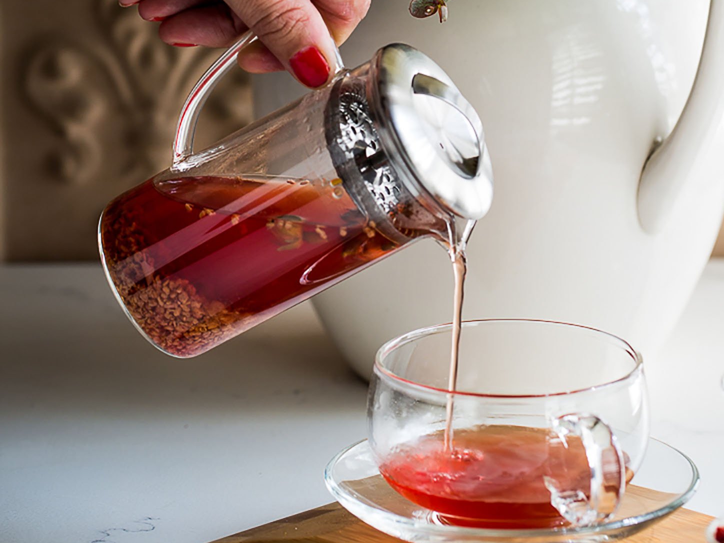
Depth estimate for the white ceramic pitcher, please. 36.8 inches
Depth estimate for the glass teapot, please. 32.3 inches
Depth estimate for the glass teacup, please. 31.4 inches
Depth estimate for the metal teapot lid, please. 31.6 inches
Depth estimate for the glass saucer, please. 31.5 inches
